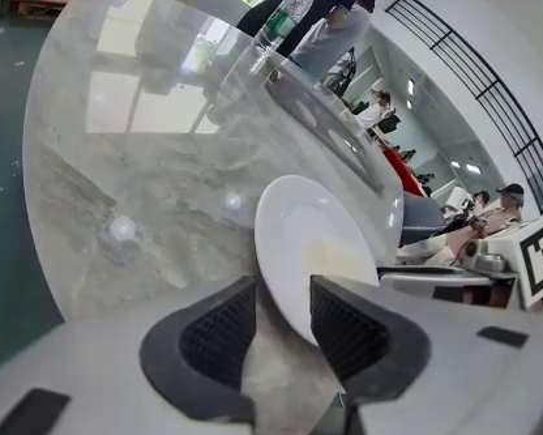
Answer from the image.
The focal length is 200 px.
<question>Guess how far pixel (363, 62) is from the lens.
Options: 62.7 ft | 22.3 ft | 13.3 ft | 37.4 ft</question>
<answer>13.3 ft</answer>
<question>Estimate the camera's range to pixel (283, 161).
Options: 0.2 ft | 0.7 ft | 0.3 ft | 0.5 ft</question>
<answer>0.7 ft</answer>
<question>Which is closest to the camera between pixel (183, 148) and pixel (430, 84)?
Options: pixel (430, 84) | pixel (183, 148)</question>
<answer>pixel (183, 148)</answer>
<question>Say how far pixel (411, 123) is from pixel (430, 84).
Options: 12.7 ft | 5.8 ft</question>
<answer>5.8 ft</answer>
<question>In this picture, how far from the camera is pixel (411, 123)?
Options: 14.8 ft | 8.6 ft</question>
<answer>14.8 ft</answer>
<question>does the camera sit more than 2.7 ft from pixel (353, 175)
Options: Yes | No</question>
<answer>No</answer>
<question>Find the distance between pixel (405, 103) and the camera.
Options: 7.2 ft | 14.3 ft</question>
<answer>14.3 ft</answer>
